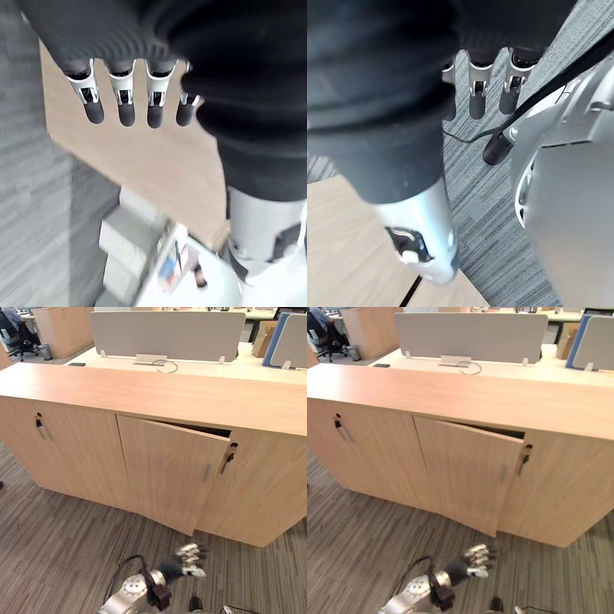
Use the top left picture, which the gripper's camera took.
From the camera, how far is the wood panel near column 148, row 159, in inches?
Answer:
I'd say 26.8 in.
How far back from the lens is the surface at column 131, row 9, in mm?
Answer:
Depth: 64 mm.
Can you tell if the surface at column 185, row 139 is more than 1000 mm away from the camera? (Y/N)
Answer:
N.
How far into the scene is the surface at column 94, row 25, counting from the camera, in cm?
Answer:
The camera is 7.0 cm from the surface at column 94, row 25.
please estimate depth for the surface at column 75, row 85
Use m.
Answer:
That's 0.113 m.
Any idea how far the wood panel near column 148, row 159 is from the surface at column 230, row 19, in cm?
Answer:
It comes to 62.4 cm.
